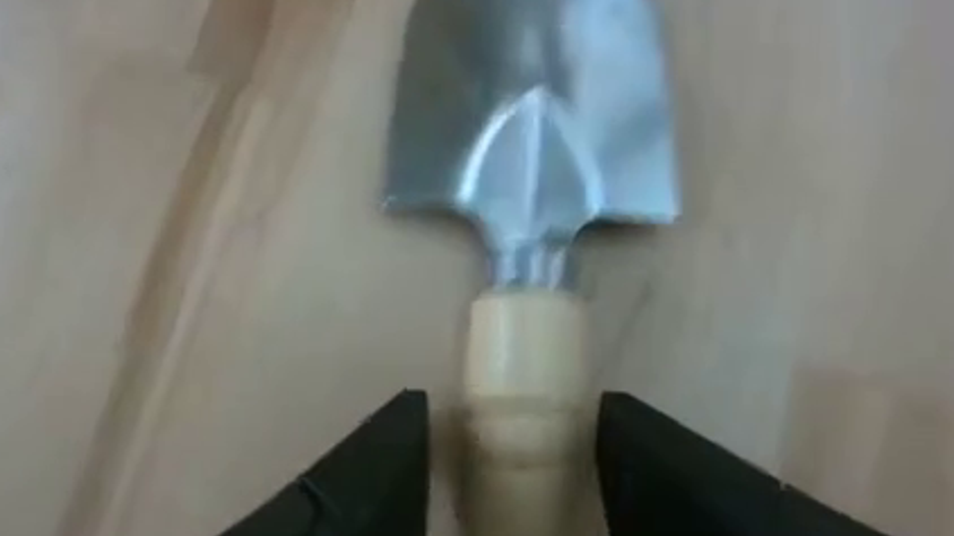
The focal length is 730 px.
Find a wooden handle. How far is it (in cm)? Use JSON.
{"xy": [525, 464], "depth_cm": 9.9}
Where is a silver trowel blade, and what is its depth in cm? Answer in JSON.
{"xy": [530, 132], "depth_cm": 11.0}
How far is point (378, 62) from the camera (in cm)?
12.2
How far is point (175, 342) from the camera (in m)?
0.111
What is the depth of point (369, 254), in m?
0.115
